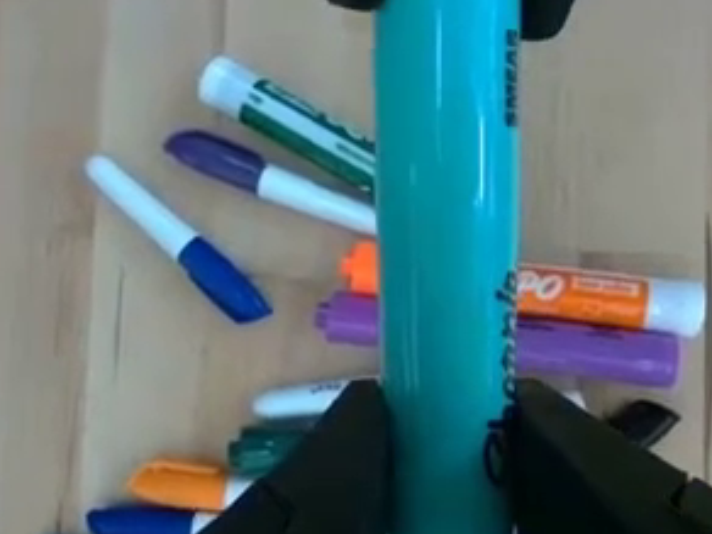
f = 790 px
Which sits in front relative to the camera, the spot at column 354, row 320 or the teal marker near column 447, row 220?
the teal marker near column 447, row 220
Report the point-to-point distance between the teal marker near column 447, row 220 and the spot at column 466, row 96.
1.4cm
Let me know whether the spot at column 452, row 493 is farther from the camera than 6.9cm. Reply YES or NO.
YES
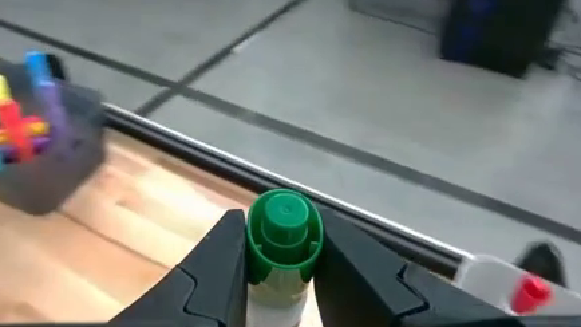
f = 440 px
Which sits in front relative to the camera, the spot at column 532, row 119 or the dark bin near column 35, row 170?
the dark bin near column 35, row 170
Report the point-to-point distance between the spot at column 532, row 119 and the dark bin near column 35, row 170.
227.5cm
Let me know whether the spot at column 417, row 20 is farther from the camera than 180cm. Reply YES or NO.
YES
